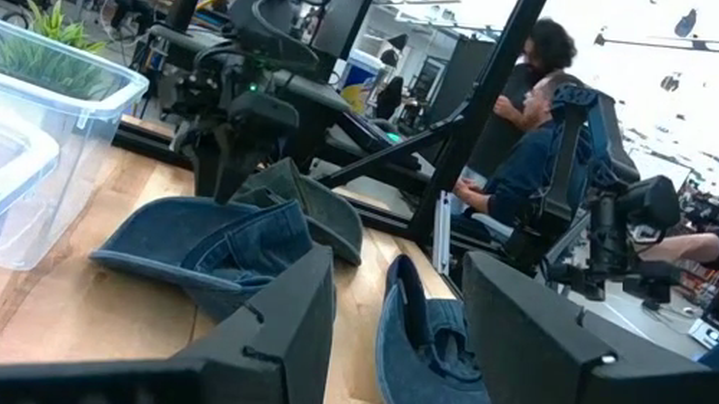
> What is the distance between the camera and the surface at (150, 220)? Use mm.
442 mm
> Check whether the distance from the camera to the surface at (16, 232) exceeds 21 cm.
yes
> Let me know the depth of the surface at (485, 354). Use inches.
3.6 in
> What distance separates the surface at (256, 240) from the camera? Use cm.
46.0 cm
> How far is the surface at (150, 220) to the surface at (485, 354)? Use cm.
41.5 cm
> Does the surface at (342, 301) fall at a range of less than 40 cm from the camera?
no
